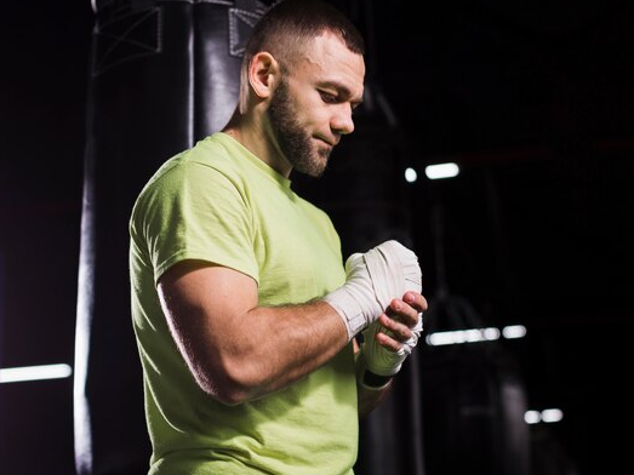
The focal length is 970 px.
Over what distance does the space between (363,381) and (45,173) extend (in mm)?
5653

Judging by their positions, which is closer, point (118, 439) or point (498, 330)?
point (118, 439)

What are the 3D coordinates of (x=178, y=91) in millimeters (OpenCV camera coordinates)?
(-304, -321, 2132)

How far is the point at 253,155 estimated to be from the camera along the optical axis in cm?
162

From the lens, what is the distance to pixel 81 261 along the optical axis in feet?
6.89

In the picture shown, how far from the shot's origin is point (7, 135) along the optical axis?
6.30 metres

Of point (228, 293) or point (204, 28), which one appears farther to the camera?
point (204, 28)

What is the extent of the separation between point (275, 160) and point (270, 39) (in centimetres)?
20

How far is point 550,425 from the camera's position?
17.7 meters

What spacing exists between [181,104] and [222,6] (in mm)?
293

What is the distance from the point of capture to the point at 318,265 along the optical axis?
5.03ft

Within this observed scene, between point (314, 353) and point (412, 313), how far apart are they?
231mm

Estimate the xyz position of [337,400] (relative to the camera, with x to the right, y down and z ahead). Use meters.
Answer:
(0.03, 0.25, 1.50)

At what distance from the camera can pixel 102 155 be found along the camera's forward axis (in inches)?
84.5

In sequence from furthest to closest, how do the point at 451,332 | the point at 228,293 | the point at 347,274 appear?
the point at 451,332 → the point at 347,274 → the point at 228,293

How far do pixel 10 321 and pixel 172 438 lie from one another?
8329 millimetres

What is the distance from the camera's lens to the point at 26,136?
6.36 meters

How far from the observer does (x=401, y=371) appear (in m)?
3.24

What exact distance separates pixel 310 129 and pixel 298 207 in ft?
0.52

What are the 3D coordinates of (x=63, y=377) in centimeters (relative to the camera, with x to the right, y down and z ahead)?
(-267, 148, 1025)

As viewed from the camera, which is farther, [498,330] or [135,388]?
[498,330]

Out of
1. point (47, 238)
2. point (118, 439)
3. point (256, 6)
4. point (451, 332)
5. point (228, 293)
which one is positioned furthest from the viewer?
point (47, 238)

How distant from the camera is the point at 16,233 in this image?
8.69m
